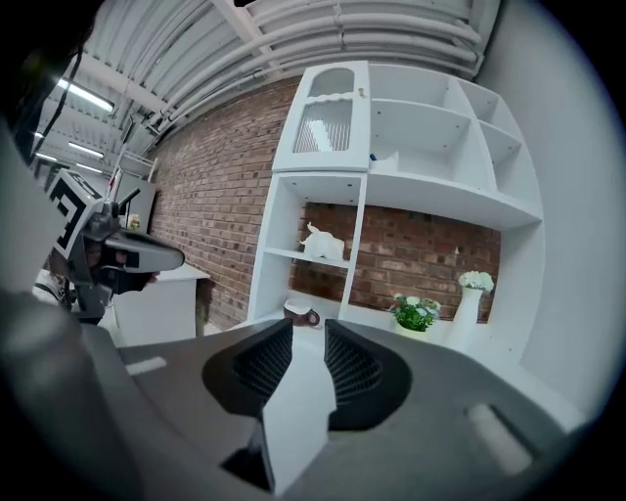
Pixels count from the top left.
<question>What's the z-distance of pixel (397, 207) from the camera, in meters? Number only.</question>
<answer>0.54</answer>
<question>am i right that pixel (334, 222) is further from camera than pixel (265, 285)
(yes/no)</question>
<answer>Yes.</answer>
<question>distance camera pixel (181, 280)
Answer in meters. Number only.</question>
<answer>0.67</answer>
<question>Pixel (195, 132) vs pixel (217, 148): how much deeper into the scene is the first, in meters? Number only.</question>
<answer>0.21</answer>
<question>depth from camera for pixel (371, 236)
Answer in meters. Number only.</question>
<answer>0.63</answer>
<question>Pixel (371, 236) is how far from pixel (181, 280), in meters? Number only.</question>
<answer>1.03</answer>
